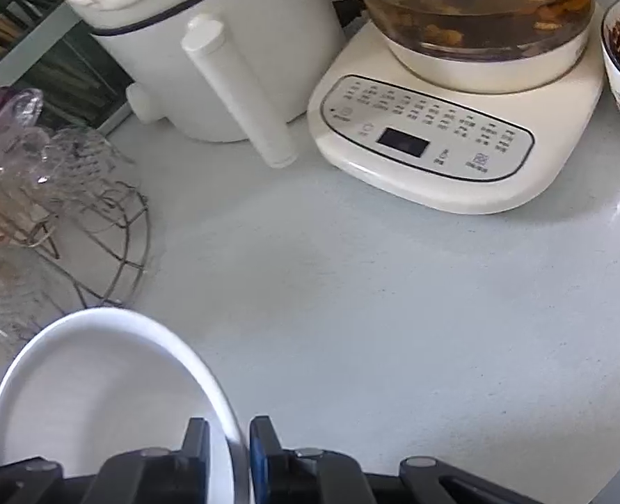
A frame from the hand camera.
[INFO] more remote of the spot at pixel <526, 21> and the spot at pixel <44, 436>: the spot at pixel <526, 21>
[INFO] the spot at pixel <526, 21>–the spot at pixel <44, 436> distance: 0.294m
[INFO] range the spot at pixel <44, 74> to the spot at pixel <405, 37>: 0.297m
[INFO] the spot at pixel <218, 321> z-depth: 0.310m
